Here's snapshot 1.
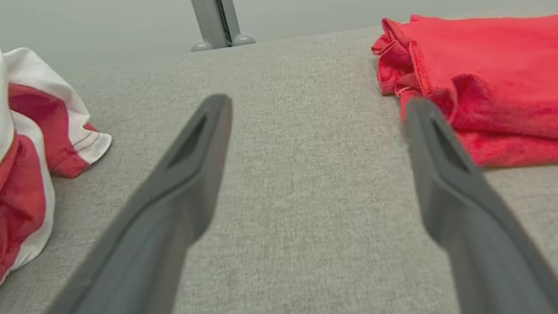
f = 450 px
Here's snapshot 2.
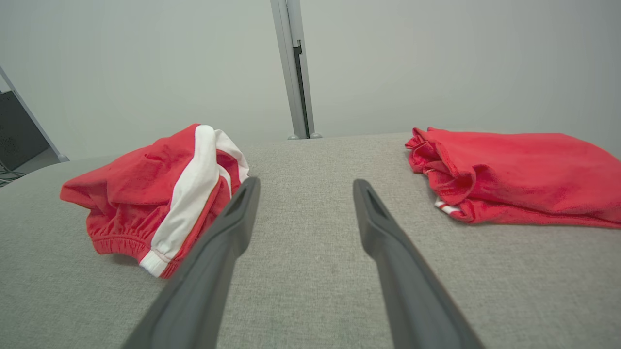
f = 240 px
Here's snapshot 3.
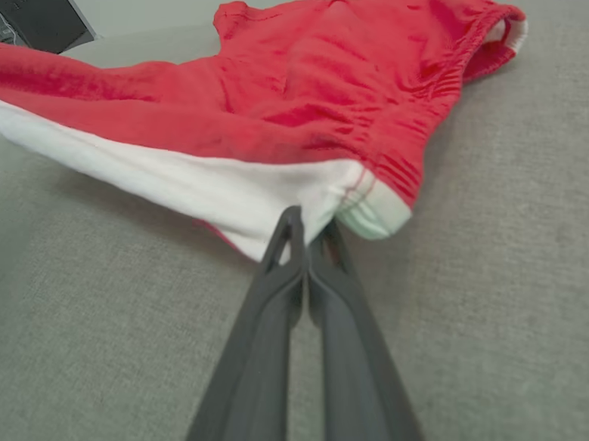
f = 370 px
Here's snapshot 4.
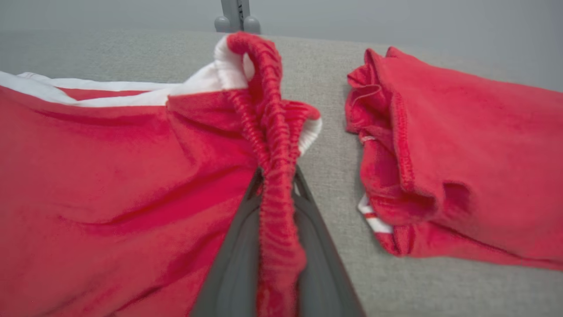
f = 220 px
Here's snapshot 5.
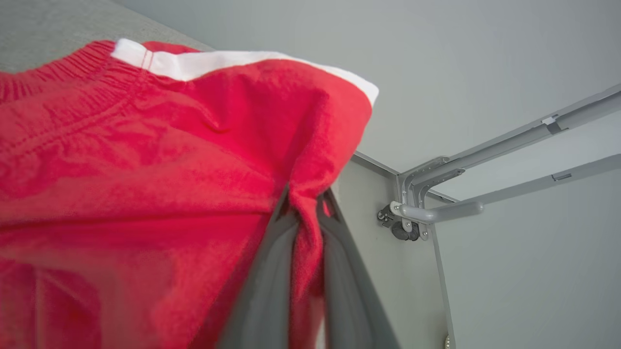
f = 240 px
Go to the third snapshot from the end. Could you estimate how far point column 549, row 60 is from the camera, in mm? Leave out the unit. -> 198
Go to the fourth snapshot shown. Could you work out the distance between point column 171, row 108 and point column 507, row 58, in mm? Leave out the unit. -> 730
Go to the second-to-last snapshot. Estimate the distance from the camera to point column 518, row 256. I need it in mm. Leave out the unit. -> 120
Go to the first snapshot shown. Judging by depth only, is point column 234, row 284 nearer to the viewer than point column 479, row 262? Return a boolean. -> false
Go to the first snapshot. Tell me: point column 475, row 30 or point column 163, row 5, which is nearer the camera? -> point column 475, row 30
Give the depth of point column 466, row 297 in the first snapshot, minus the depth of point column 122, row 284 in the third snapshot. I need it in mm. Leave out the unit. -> -114
